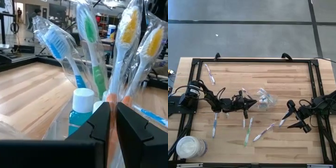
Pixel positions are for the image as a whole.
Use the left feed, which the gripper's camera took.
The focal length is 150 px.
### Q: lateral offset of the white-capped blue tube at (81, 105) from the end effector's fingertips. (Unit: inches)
left by 1.1 inches

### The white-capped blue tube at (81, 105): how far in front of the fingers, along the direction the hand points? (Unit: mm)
39 millimetres

